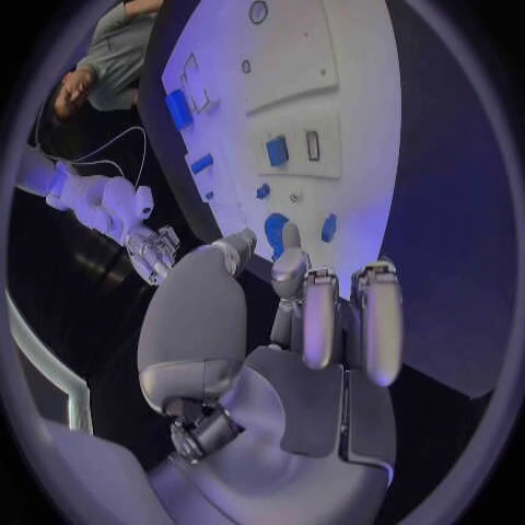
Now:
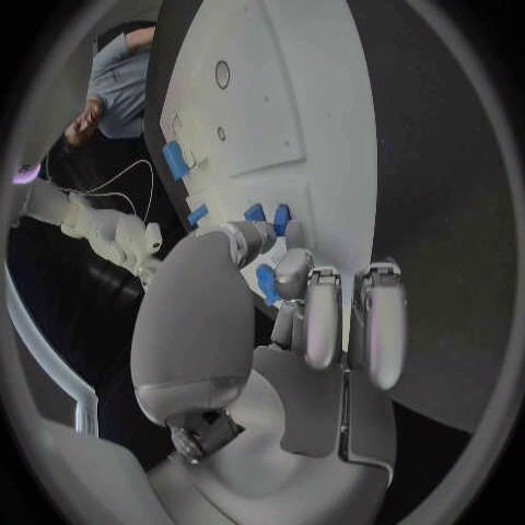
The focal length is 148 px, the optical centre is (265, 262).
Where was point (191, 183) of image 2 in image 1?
[195, 133]
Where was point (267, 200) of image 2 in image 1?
[292, 131]
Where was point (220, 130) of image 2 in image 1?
[245, 63]
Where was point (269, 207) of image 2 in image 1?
[294, 138]
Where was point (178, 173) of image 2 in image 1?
[181, 122]
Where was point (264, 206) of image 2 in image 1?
[287, 137]
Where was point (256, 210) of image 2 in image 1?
[278, 144]
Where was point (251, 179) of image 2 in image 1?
[272, 114]
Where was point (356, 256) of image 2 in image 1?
[381, 187]
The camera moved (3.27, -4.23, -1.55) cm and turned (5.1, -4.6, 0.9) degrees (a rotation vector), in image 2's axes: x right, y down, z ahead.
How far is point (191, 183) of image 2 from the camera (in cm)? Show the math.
Same point in image 1: (195, 133)
Lens distortion: too large to triangulate
Depth ~ 27.2 cm
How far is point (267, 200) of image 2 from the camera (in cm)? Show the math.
Same point in image 1: (292, 131)
Lens distortion: too large to triangulate
Depth ~ 14.4 cm
